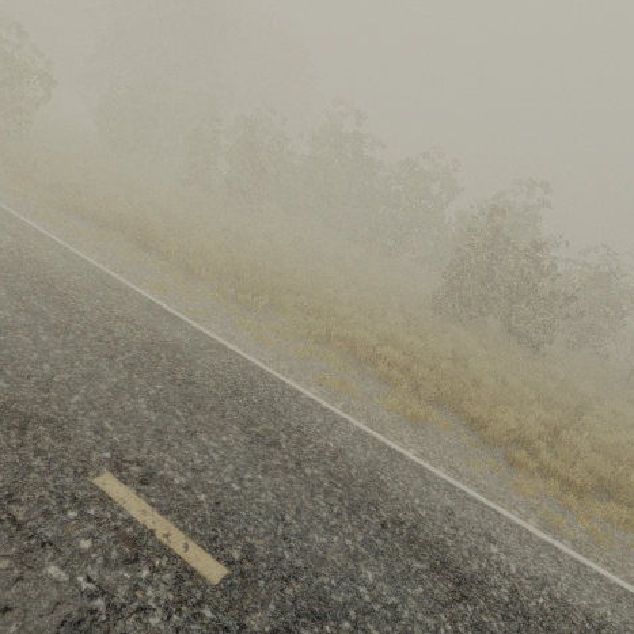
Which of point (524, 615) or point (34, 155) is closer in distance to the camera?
point (524, 615)

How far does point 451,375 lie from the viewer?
10655 millimetres

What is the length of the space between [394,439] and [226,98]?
30.5 meters

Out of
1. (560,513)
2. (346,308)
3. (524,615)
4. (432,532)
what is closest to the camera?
(524,615)

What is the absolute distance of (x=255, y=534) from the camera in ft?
14.3

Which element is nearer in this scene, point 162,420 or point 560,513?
point 162,420

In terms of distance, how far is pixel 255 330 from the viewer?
9.51m

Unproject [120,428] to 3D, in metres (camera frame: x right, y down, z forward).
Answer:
(-2.12, 1.19, 5.01)

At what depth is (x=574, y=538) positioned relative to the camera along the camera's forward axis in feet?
21.7

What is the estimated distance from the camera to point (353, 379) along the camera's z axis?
900cm

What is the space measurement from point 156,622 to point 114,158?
83.3 feet

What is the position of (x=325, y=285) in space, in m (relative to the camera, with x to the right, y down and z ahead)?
(0.32, -1.09, 14.60)

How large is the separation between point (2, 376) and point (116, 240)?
7.14 m

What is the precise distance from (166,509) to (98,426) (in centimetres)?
130

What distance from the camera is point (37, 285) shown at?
7.36m

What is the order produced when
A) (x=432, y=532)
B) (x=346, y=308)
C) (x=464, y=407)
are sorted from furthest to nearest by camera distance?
1. (x=346, y=308)
2. (x=464, y=407)
3. (x=432, y=532)

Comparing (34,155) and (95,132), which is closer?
(34,155)

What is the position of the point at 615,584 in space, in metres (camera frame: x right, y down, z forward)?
(3.90, 3.45, 5.67)

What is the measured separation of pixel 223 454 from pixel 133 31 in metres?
31.8

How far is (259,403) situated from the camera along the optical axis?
6.53 metres

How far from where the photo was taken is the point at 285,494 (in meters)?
4.96

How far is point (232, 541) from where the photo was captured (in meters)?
4.19
